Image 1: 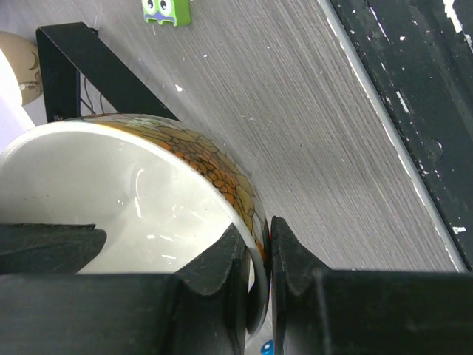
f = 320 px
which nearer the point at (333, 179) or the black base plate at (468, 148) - The black base plate at (468, 148)
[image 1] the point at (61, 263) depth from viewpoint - 14.7 cm
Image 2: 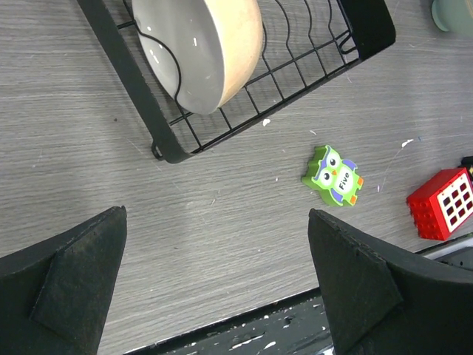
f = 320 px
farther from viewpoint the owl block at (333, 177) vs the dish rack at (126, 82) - The owl block
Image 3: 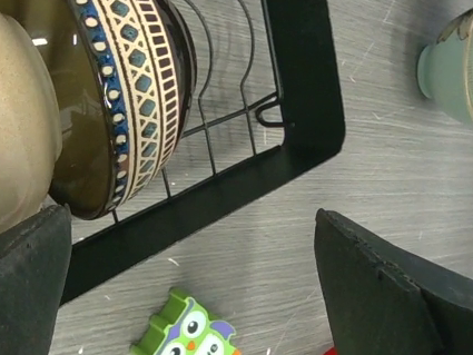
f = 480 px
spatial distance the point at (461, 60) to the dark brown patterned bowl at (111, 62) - 36.0 cm
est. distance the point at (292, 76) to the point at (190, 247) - 13.0 cm
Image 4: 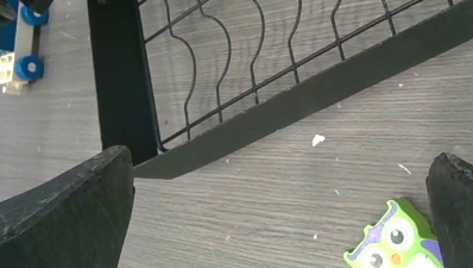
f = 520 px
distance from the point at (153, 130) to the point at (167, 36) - 7.9 cm
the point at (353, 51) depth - 30.7 cm
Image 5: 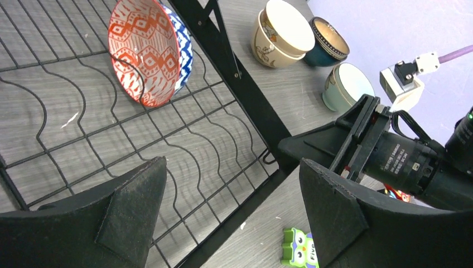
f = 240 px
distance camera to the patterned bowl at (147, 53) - 28.5 cm
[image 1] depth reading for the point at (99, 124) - 10.6 cm
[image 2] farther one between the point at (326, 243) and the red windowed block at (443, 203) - The red windowed block at (443, 203)
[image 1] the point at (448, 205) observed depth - 22.6 cm
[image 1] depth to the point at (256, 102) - 30.6 cm
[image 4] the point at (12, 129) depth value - 63.6 cm
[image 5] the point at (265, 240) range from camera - 32.9 cm
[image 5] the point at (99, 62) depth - 29.8 cm
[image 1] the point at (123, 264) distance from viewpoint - 17.5 cm
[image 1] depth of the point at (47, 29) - 36.7 cm
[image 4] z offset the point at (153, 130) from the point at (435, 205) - 27.8 cm
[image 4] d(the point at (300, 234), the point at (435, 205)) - 21.3 cm
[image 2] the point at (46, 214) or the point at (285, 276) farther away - The point at (285, 276)
